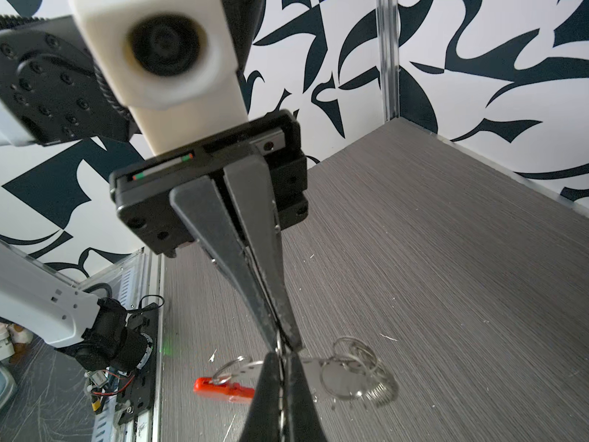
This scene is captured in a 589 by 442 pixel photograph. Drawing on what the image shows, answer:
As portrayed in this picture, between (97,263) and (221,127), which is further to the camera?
(97,263)

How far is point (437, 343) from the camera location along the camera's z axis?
33.3 cm

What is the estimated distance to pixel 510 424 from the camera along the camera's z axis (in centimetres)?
26.8

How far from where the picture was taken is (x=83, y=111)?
0.154m

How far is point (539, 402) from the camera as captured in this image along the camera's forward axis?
27.2cm

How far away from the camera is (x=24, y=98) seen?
0.145 metres

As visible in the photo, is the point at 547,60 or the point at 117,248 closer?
the point at 547,60

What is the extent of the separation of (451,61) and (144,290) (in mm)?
811

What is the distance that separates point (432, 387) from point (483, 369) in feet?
0.203

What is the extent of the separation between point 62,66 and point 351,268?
41.7 cm

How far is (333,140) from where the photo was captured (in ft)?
2.391

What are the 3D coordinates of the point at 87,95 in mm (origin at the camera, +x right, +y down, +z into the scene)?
(-127, -72, 147)

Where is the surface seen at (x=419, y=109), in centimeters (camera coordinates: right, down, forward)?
(31.4, -26.2, 63.9)

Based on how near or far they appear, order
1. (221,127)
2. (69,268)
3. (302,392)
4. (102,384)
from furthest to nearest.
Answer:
(69,268) > (102,384) > (221,127) > (302,392)

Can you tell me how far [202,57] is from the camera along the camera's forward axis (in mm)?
73

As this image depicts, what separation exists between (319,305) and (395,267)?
5.52 inches

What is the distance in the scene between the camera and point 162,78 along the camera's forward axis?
72mm
